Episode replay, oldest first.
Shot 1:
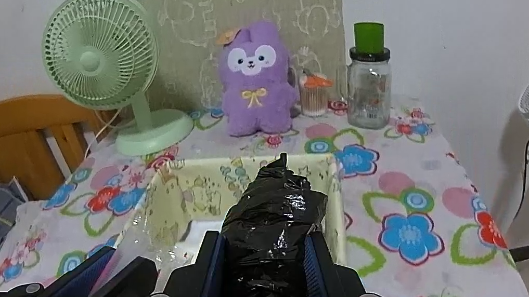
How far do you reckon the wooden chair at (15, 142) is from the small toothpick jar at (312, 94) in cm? 91.3 centimeters
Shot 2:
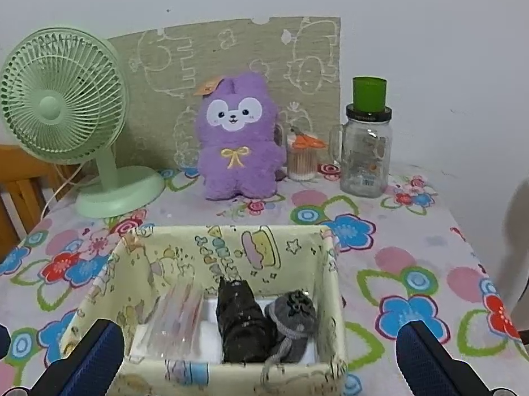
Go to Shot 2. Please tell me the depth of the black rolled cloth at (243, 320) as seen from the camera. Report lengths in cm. 27.1 centimeters
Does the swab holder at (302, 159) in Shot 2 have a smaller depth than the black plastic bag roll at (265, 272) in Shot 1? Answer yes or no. no
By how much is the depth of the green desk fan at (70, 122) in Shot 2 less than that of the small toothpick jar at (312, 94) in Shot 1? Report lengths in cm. 17.8 centimeters
